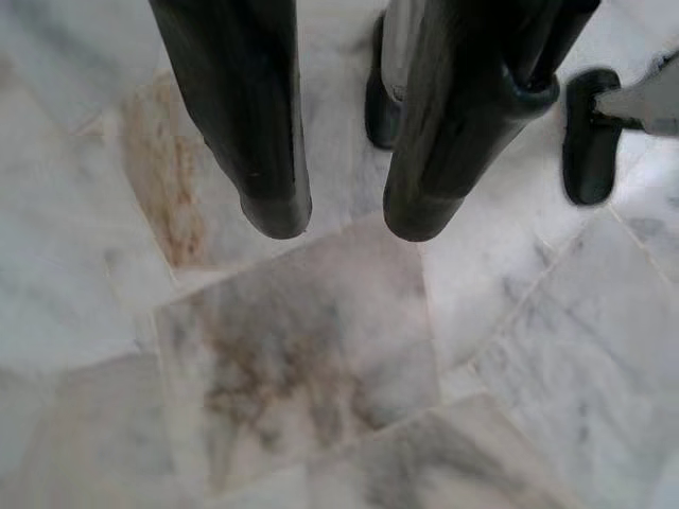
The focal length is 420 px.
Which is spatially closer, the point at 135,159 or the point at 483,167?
the point at 483,167

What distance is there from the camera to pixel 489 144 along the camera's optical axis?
6.3cm

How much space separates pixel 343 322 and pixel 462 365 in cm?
19.3

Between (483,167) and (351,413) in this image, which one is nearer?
(483,167)

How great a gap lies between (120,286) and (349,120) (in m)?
0.43

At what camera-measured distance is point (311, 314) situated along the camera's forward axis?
2.106 ft

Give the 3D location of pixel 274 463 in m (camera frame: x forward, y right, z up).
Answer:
(0.663, -0.107, -0.336)

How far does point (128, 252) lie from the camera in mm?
643

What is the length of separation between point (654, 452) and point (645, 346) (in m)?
0.17

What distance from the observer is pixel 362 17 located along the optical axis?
58.9 centimetres

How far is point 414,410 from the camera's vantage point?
0.65 metres

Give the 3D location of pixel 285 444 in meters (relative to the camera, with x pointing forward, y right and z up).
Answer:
(0.660, -0.088, -0.304)

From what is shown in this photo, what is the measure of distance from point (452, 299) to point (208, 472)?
1.556ft

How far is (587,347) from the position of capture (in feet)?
2.08

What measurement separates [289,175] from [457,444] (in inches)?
26.84

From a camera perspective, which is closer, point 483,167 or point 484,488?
point 483,167

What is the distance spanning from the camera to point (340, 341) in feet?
2.11

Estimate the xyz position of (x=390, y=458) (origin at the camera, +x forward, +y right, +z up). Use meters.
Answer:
(0.655, 0.077, -0.323)

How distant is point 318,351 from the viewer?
0.65 m

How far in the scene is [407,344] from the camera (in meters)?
0.64

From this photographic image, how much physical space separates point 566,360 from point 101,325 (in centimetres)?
72.0
